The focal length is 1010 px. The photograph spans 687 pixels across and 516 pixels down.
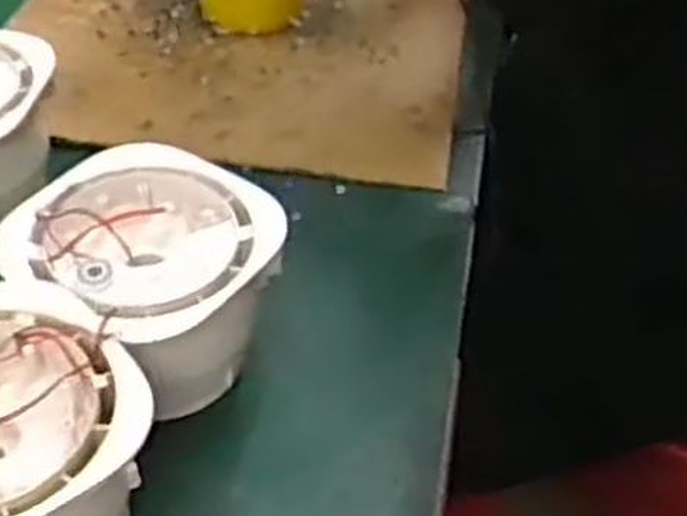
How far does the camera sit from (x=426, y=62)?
85.7cm

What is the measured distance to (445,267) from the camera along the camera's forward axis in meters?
0.653

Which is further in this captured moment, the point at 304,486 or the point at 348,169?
the point at 348,169

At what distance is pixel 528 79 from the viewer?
2.978 ft

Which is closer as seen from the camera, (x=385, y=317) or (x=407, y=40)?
(x=385, y=317)

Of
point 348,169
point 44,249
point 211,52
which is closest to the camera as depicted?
point 44,249

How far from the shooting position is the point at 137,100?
811 mm

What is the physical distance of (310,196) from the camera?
727 millimetres

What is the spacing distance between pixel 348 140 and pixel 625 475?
1.655 feet

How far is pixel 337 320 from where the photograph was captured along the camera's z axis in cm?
61.0

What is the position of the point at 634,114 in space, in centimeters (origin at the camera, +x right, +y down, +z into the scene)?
(24.9, -12.2, 86.4)

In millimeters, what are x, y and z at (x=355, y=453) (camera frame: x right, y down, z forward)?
(7, 111, 576)

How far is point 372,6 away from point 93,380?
56.8cm

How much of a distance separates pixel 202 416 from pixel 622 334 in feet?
1.666

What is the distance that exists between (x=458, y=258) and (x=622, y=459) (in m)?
0.459

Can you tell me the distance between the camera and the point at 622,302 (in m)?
0.952

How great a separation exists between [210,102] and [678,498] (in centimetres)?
60.5

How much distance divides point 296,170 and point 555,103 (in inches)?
10.73

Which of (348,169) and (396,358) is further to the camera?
(348,169)

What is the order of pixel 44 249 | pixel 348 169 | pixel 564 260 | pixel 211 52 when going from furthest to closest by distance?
1. pixel 564 260
2. pixel 211 52
3. pixel 348 169
4. pixel 44 249

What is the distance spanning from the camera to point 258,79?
0.838 m

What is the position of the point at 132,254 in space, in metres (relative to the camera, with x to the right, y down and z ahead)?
(-0.123, -0.002, 0.591)

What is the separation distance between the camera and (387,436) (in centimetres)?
57.7
